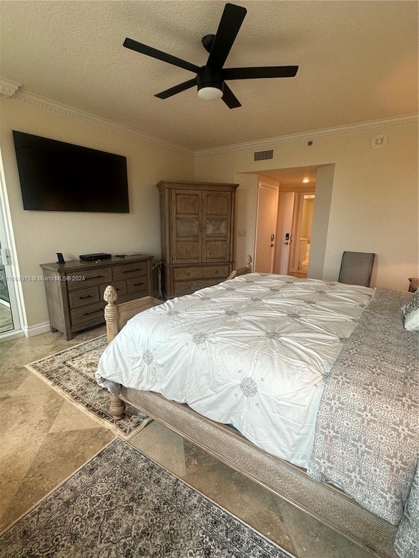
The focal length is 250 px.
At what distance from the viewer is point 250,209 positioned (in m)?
4.78

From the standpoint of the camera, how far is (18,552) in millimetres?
1096

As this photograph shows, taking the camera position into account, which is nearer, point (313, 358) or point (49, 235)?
point (313, 358)

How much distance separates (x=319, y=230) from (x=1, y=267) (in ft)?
14.4

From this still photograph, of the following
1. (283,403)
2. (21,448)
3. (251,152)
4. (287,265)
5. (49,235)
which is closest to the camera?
(283,403)

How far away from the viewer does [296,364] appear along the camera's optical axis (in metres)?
1.10

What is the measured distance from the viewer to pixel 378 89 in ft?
8.25

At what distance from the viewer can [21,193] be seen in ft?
9.12

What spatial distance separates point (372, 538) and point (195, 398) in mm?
848

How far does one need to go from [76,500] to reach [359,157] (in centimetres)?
451

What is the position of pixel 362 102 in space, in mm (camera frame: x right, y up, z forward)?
(1697, 1963, 2793)

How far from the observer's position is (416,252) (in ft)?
10.8

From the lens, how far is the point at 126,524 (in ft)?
3.94

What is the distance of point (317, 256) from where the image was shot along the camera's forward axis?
4.10 meters

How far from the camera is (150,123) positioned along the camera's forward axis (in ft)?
11.6

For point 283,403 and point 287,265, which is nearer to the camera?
point 283,403

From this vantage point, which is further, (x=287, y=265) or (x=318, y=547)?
(x=287, y=265)

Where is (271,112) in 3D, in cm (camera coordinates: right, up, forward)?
(77, 206, 312)

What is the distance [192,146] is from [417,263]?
157 inches

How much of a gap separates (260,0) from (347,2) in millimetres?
537

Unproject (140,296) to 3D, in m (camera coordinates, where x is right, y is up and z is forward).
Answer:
(-1.03, -0.26, 3.73)

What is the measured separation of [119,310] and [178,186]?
2.73m

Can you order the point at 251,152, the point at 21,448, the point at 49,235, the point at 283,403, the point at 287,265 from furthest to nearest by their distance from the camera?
the point at 287,265, the point at 251,152, the point at 49,235, the point at 21,448, the point at 283,403
